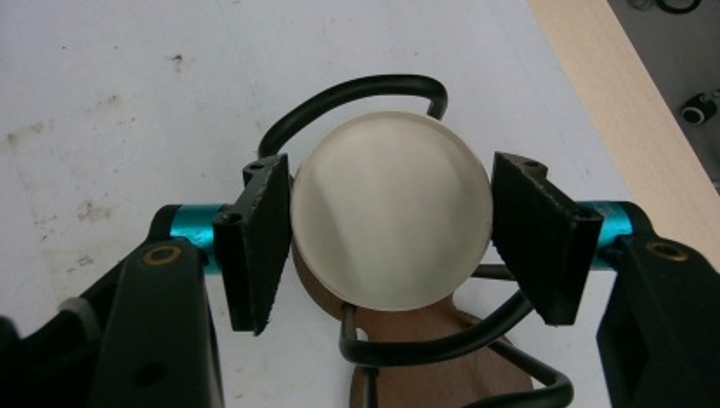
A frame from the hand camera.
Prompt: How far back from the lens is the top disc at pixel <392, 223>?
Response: around 10.3 centimeters

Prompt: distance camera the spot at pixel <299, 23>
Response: around 26.4 centimeters

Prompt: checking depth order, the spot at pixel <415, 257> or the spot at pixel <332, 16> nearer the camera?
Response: the spot at pixel <415, 257>

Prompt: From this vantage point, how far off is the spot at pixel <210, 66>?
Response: around 25.7 centimeters

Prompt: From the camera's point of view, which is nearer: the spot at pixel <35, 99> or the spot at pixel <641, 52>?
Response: the spot at pixel <35, 99>

